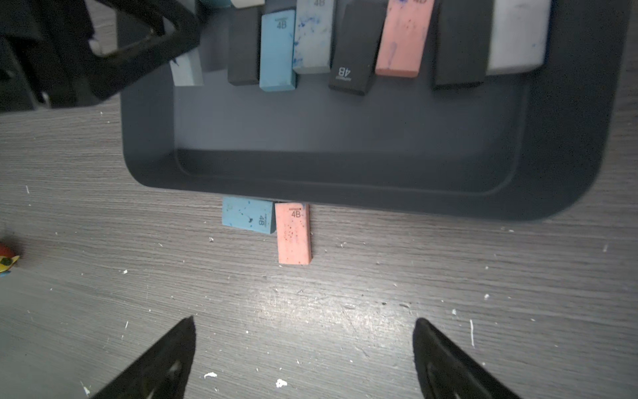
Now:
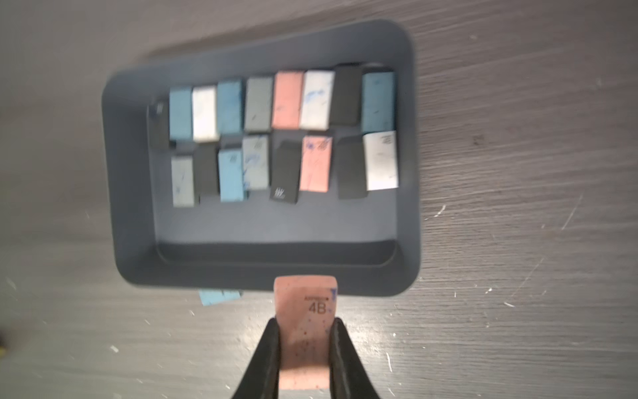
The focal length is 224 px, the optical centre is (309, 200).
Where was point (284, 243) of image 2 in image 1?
[339, 154]
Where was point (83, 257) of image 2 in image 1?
[94, 162]
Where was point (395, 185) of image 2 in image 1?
[538, 59]
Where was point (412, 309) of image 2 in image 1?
[524, 263]
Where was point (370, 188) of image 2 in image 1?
[493, 65]
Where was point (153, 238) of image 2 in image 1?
[172, 143]
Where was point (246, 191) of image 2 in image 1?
[296, 73]
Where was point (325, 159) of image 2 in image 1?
[423, 19]
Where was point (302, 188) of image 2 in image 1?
[380, 67]
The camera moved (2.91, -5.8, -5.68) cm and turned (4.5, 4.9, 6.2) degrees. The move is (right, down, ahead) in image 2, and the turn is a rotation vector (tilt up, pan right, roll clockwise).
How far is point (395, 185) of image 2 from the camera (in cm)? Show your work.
Match in image 1: (538, 59)
Lens distortion: small, but non-square pixels can throw off triangulation
Depth by eye ~ 18.7 cm
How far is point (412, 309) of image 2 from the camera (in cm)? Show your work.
Match in image 1: (524, 263)
Lens distortion: small, but non-square pixels can throw off triangulation
Depth by eye ~ 20.0 cm
